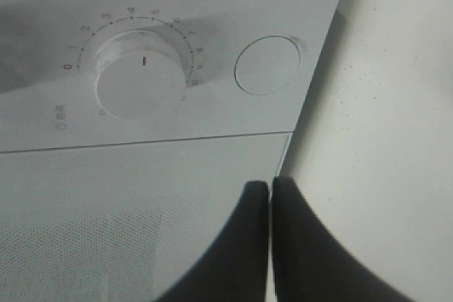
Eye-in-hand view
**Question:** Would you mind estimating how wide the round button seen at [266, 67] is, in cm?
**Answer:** roughly 3.4cm

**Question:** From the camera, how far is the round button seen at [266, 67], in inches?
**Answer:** roughly 8.3in

